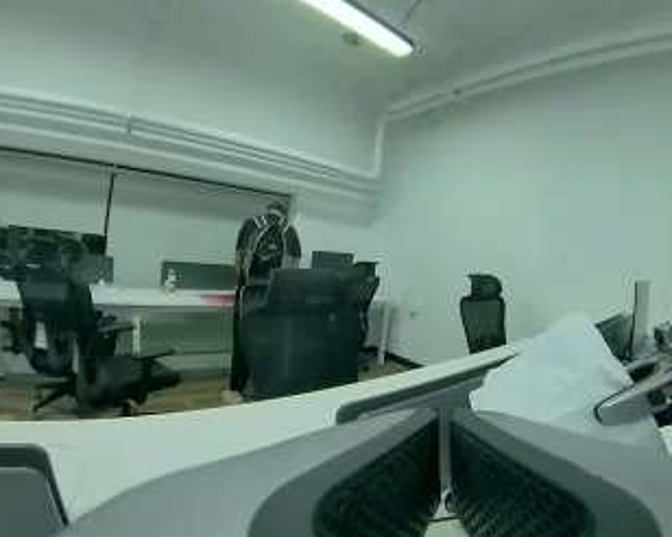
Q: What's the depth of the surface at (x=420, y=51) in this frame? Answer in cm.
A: Roughly 298.0 centimetres from the viewpoint.
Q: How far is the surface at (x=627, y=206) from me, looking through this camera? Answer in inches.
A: 66.6 inches from the camera.
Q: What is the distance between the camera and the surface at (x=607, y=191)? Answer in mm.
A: Its depth is about 1821 millimetres.
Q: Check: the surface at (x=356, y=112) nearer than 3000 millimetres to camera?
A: no
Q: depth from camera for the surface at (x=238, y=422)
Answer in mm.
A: Close to 931 millimetres.
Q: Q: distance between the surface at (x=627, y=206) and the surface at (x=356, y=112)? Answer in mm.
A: 3254 millimetres
